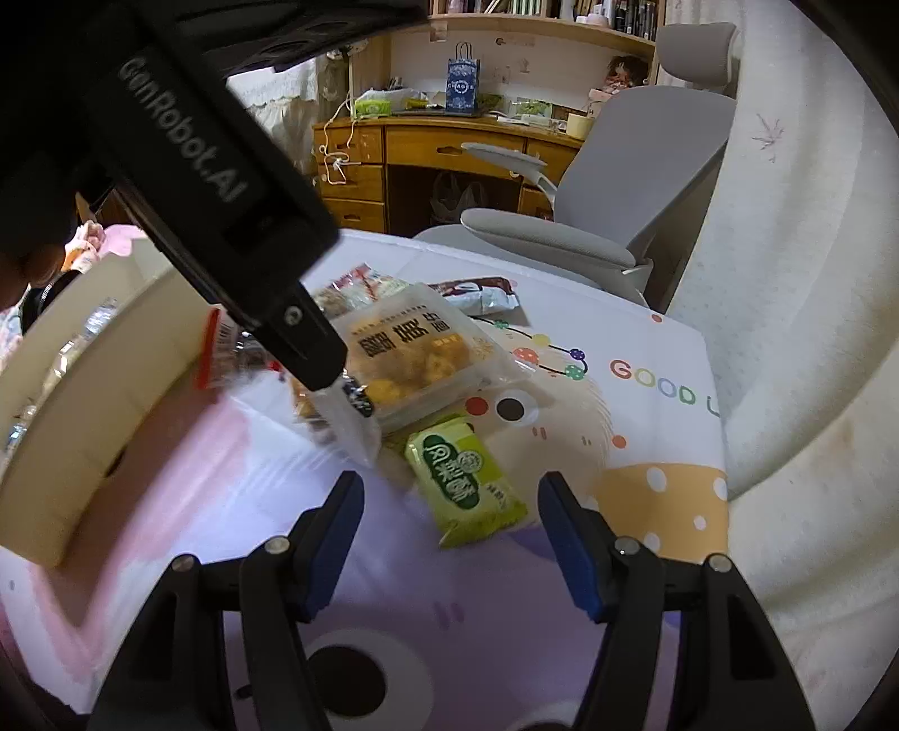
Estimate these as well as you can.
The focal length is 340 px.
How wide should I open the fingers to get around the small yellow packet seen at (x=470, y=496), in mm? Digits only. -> 40
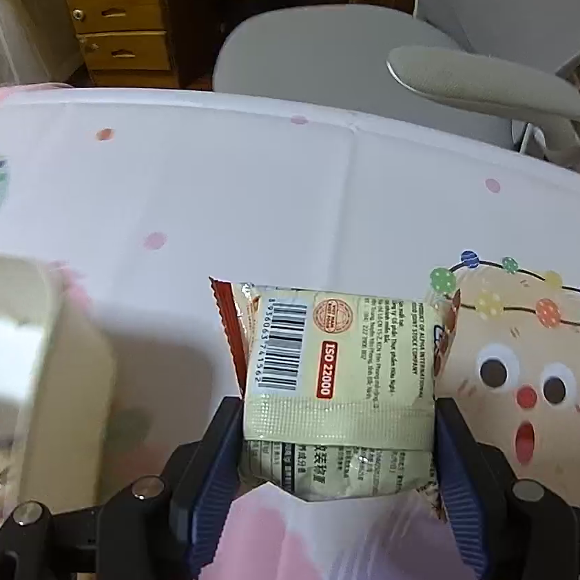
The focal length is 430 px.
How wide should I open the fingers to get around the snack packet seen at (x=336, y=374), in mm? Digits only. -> 53
